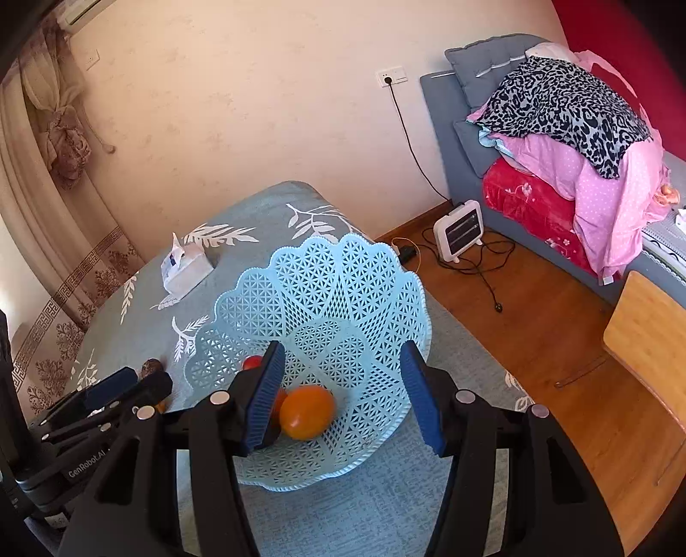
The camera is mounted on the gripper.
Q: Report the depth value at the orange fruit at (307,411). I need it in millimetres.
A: Depth: 163 millimetres.
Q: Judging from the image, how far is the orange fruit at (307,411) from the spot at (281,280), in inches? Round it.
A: Close to 6 inches.
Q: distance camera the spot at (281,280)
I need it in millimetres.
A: Looks like 270 millimetres.
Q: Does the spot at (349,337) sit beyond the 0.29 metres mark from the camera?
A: no
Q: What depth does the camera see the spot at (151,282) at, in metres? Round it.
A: About 0.51 metres.
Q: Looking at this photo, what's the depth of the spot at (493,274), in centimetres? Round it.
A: The depth is 110 centimetres.
